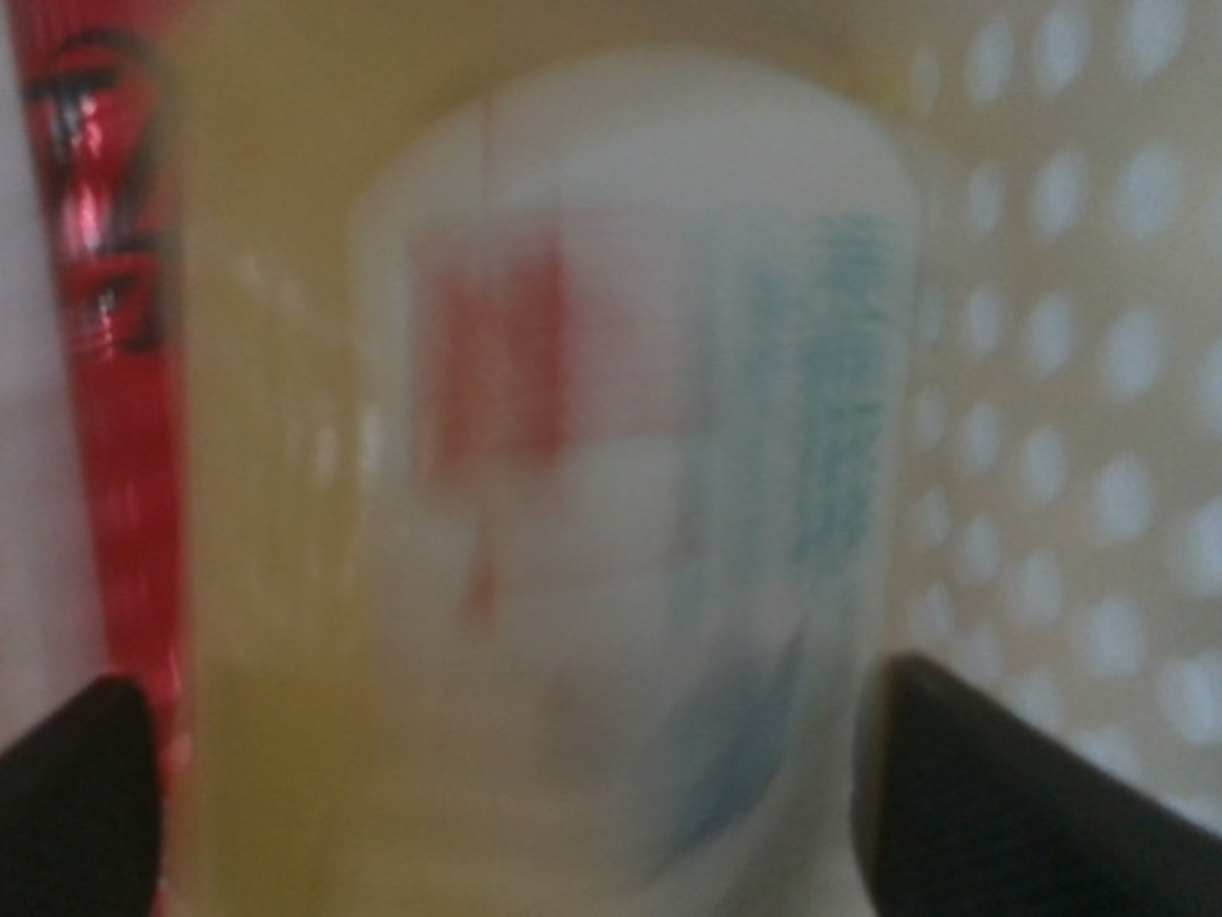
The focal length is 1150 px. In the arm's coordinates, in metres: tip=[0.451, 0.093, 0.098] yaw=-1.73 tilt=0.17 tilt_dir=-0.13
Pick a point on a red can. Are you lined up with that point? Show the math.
Red can: pixel (98, 306)
Going straight down, the gripper lands at: (498, 519)
Offset right in the picture ~ -0.068 m
Offset up in the picture ~ 0.040 m
Picture right, in the arm's axes = (cos(yaw), sin(yaw)) = (cos(-1.73), sin(-1.73)) = (-0.159, -0.987)
Picture up, in the arm's axes = (-sin(yaw), cos(yaw)) = (0.987, -0.159)
Move = offset right * picture right + offset up * picture up = -0.068 * (-0.159, -0.987) + 0.040 * (0.987, -0.159) = (0.050, 0.061) m
Target = tip + move = (0.451, 0.093) + (0.050, 0.061) = (0.501, 0.154) m
Length of the move = sqrt(0.050**2 + 0.061**2) = 0.079 m
Lined up (within 0.02 m)? 0.079 >= 0.02, so no
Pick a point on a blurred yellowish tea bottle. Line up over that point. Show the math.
Blurred yellowish tea bottle: pixel (543, 459)
Going straight down, the gripper lands at: (498, 519)
Offset right in the picture ~ 0.009 m
Offset up in the picture ~ 0.009 m
Picture right, in the arm's axes = (cos(yaw), sin(yaw)) = (cos(-1.73), sin(-1.73)) = (-0.159, -0.987)
Picture up, in the arm's axes = (-sin(yaw), cos(yaw)) = (0.987, -0.159)
Move = offset right * picture right + offset up * picture up = 0.009 * (-0.159, -0.987) + 0.009 * (0.987, -0.159) = (0.007, -0.010) m
Target = tip + move = (0.451, 0.093) + (0.007, -0.010) = (0.458, 0.083) m
Length of the move = sqrt(0.007**2 + (-0.010)**2) = 0.012 m
Lined up already (within 0.02 m)? 0.012 < 0.02, so yes
